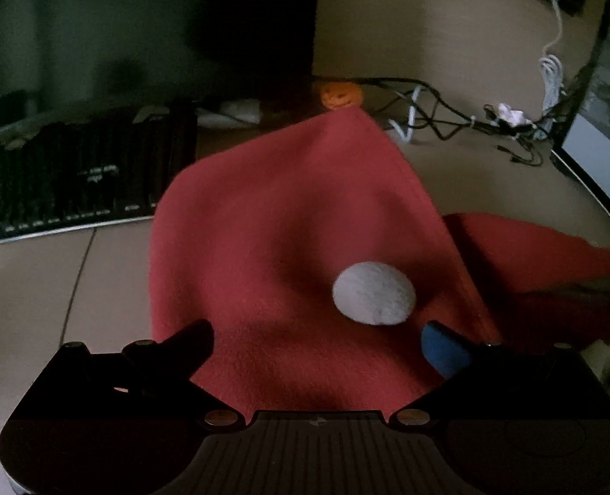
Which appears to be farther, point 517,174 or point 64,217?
point 517,174

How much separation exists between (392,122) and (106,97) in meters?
0.39

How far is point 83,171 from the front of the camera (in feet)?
0.95

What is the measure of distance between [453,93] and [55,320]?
61.8 centimetres

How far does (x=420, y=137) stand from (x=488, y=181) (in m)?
0.12

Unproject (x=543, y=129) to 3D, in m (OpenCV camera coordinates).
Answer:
(0.477, -0.236, 0.492)

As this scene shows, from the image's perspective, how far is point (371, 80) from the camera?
1.326 feet

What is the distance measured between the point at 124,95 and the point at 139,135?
55 mm

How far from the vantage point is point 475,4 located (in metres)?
0.34

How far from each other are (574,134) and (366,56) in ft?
1.38

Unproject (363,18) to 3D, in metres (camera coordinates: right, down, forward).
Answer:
(0.078, -0.316, 0.361)

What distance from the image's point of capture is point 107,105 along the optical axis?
0.28 metres

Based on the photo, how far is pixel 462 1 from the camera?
0.34 meters

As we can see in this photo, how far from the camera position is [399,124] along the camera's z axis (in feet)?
1.45

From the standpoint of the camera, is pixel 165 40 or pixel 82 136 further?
pixel 82 136

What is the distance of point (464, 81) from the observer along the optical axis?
446 millimetres

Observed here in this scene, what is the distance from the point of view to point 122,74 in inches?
10.20

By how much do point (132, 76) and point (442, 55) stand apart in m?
0.43

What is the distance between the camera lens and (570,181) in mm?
446

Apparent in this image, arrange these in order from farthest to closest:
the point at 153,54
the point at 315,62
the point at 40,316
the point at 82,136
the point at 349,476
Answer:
the point at 315,62
the point at 82,136
the point at 153,54
the point at 40,316
the point at 349,476

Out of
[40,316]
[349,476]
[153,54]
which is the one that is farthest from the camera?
[153,54]

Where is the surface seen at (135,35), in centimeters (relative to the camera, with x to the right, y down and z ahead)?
(-16.7, -20.5, 23.4)

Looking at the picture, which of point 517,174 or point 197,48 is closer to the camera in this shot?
point 197,48
